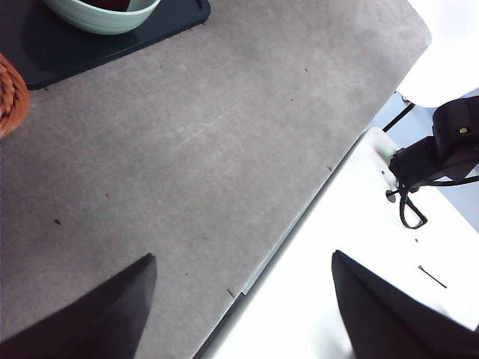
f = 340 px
To line up with the bowl @ column 89, row 19, the gripper must shift left.
In the gripper's camera frame, the direction toward the bowl @ column 89, row 19 is up.
The forward distance from the fingertips along the gripper's axis to the bowl @ column 89, row 19 is 22.7 cm.
